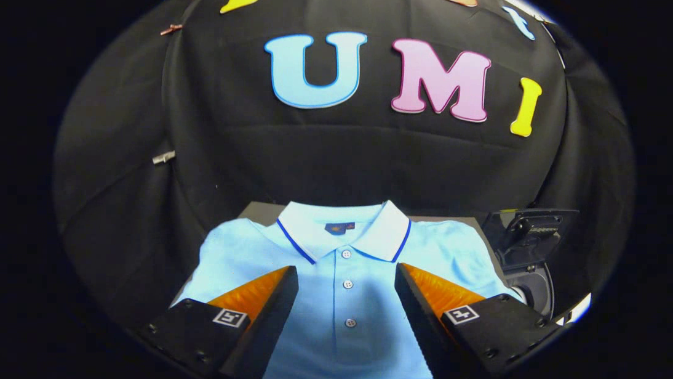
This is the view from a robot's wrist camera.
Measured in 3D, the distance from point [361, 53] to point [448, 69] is 299 mm.
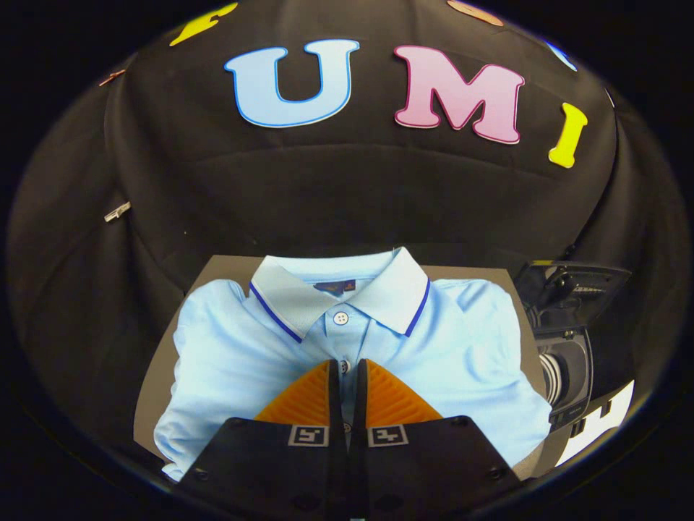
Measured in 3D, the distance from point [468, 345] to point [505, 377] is 44 mm.
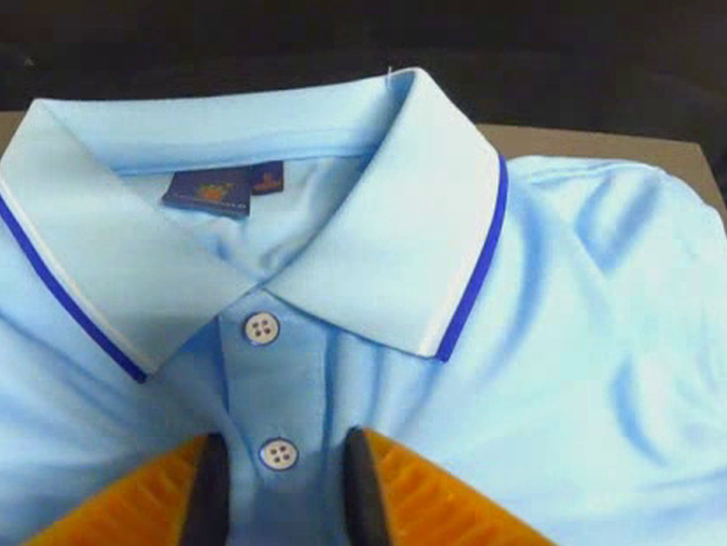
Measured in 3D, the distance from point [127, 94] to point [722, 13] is 850 mm.
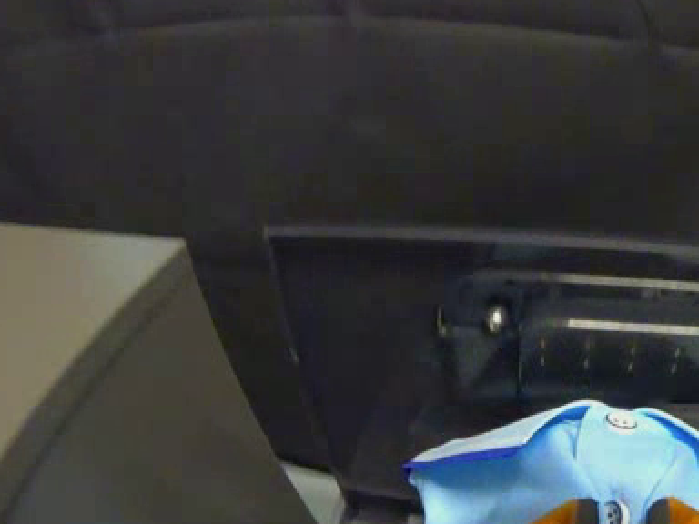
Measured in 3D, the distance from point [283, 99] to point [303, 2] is 129 mm.
